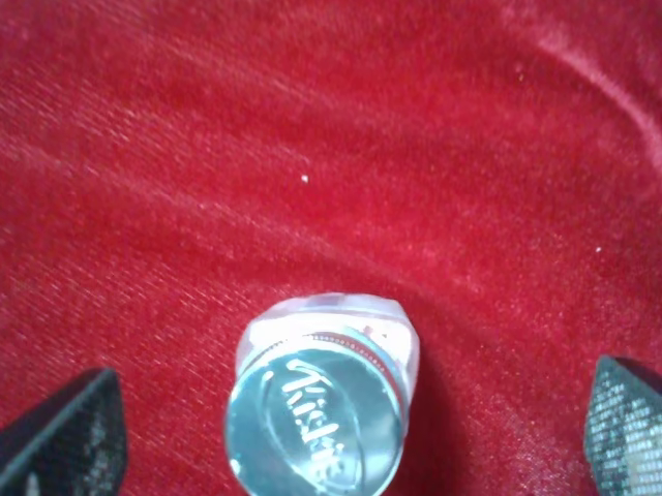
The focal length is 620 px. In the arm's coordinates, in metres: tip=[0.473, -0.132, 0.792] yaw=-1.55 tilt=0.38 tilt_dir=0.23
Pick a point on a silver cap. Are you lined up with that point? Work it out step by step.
Silver cap: at (316, 419)
Spot straight below the gripper: (352, 410)
Gap right in the picture ≈ -0.006 m
Gap up in the picture ≈ 0.003 m
Picture right, in the arm's axes = (cos(yaw), sin(yaw)) = (cos(-1.55), sin(-1.55)) = (0.021, -1.000)
Picture up, in the arm's axes = (-sin(yaw), cos(yaw)) = (1.000, 0.021)
Move = gap right · picture right + gap up · picture up = -0.006 · (0.021, -1.000) + 0.003 · (1.000, 0.021) = (0.003, 0.006) m
Goal = tip + move = (0.473, -0.132) + (0.003, 0.006) = (0.476, -0.126) m
Distance to move = √(0.003² + 0.006²) = 0.007 m
Lined up (within 0.02 m)? 0.007 < 0.02, so yes
